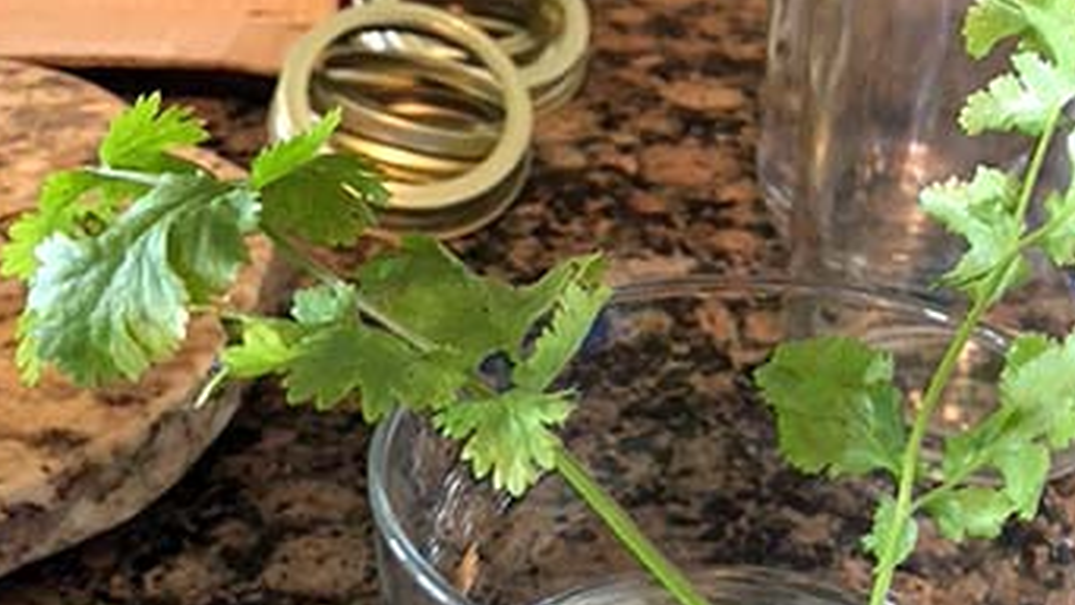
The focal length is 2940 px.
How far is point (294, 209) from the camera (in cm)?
33.9
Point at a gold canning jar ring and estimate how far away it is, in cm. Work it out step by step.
Position in the image: (414, 108)
Endpoints: (307, 33), (521, 187)
Apparent span = sqrt((521 - 307)^2 + (187 - 33)^2) = 264 px
True span ≈ 5.5 cm
Distance = focal length * true span / apparent span = 2940 * 5.5 / 264 = 61.2 cm
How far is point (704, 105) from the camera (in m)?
0.661
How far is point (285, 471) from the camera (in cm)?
50.7
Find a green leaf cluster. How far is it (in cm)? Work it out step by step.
Position in the image: (335, 329)
Endpoints: (26, 215), (569, 367)
Apparent span = sqrt((569 - 26)^2 + (367 - 215)^2) = 564 px
True span ≈ 6.4 cm
Distance = focal length * true span / apparent span = 2940 * 6.4 / 564 = 33.4 cm
